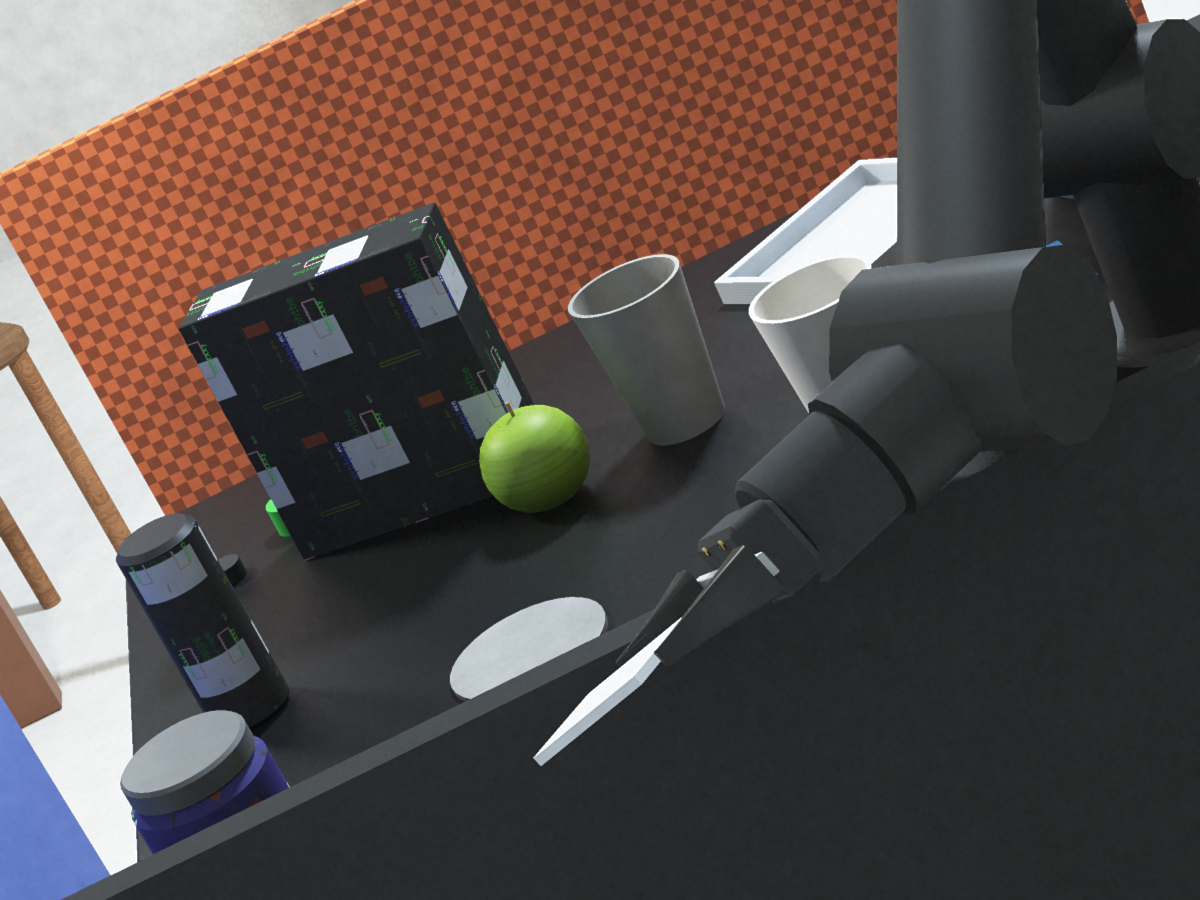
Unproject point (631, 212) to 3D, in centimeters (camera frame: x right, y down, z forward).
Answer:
(2.7, -20.5, 229.3)

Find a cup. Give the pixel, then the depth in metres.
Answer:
(651, 346), 1.683 metres

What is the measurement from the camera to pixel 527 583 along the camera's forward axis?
163.4 centimetres

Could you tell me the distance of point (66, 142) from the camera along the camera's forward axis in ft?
7.207

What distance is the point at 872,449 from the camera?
1136mm

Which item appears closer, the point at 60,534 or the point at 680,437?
the point at 680,437

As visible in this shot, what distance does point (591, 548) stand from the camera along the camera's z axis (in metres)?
1.639

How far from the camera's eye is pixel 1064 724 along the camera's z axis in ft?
4.189

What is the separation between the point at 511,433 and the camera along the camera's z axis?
1684 mm

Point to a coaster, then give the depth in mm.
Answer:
[525,643], 1555 mm

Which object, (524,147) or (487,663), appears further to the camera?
(524,147)

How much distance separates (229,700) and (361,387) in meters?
0.246

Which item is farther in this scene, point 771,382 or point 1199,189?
point 771,382

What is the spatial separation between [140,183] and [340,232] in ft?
0.564

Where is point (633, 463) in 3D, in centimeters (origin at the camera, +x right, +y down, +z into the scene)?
(2.2, 0.9, 172.3)

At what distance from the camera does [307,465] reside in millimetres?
1773

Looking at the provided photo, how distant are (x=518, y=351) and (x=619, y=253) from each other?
1.124ft

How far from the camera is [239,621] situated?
1599 mm

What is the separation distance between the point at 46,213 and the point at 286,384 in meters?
0.542
